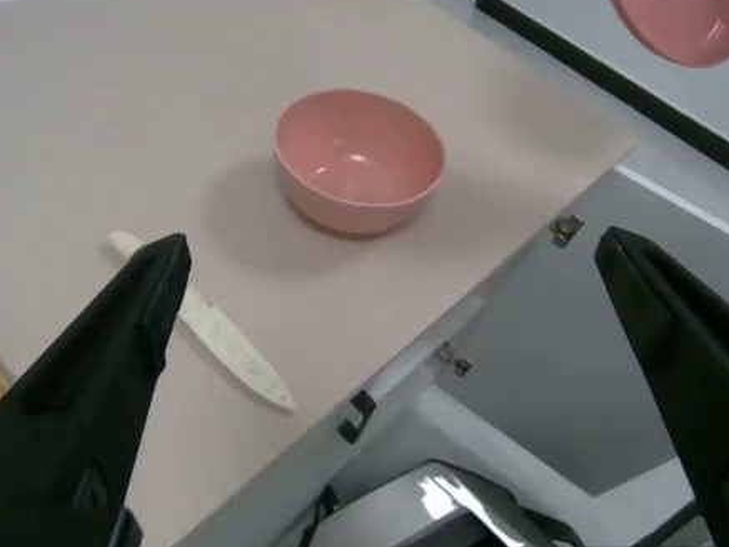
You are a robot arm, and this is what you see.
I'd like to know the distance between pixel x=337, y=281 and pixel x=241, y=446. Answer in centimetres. They're about 15.8 cm apart.
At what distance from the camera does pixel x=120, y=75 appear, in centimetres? That's 57.0 cm.
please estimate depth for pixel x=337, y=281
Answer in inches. Roughly 18.1 in.
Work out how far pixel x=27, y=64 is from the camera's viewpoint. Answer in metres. It's roughly 0.553 m from the lens.
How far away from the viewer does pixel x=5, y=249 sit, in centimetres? Maybe 41.9 cm.
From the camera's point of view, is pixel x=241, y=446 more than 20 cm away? Yes
